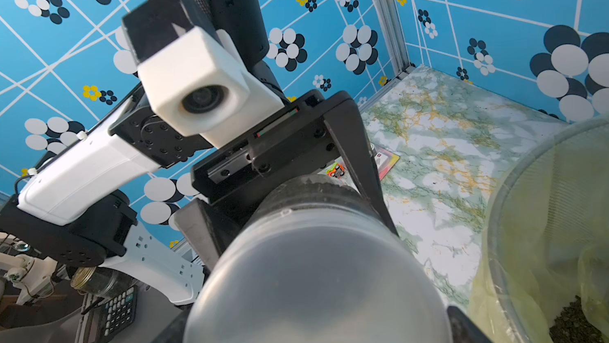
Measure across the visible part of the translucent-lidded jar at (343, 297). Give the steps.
Real size: about 7.0 cm
Endpoints: (199, 297), (440, 297)
Size in the image = 440 - 199 = 241 px
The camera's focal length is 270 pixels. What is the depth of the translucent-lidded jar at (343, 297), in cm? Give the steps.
Depth = focal length * real size / size in the image = 270 * 7.0 / 241 = 7.8 cm
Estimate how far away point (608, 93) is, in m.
0.436
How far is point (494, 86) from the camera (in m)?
0.630
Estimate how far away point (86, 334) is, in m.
0.795
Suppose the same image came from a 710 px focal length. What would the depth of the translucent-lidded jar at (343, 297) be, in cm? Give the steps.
Depth = focal length * real size / size in the image = 710 * 7.0 / 241 = 20.6 cm
